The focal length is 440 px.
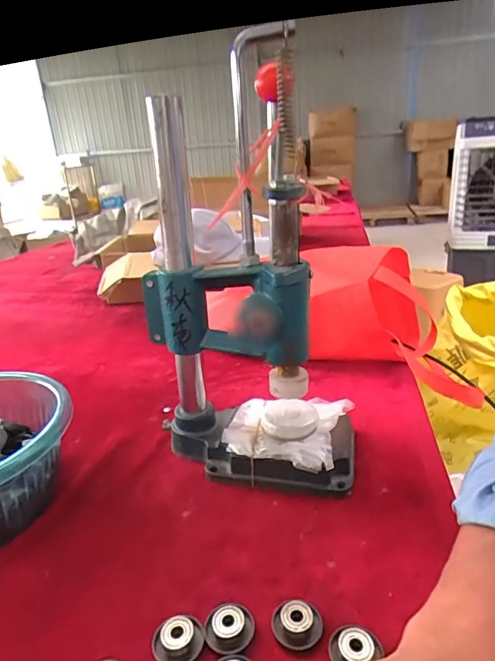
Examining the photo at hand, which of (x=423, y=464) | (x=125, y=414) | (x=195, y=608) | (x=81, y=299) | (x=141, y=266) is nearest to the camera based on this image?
(x=195, y=608)

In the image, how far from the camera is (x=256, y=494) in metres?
0.418

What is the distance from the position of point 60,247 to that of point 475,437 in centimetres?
154.8

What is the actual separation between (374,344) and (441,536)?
30.5 cm

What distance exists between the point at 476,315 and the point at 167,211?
1045mm

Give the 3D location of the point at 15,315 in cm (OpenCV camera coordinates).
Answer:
(-50.4, -3.2, 95.2)

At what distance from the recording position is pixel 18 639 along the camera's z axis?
300mm

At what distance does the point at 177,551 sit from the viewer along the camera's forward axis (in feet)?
1.184

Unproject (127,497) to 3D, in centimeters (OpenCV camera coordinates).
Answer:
(-11.7, 16.2, 42.5)

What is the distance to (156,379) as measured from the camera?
0.656 m

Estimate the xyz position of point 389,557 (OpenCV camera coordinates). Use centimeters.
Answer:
(11.3, 18.0, 34.7)

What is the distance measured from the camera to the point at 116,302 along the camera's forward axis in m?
0.992

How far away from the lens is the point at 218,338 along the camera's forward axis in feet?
1.425

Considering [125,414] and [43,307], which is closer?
[125,414]

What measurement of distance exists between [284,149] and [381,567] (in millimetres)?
335

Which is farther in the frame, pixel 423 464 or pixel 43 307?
pixel 43 307

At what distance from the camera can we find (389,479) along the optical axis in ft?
1.411

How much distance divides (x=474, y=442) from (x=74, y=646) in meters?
1.056

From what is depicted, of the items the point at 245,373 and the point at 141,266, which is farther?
the point at 141,266

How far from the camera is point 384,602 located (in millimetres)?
313

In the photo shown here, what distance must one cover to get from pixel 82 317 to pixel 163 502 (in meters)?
0.611

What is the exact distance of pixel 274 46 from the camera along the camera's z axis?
1.314ft

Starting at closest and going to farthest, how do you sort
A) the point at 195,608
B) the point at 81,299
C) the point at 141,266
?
the point at 195,608 < the point at 141,266 < the point at 81,299
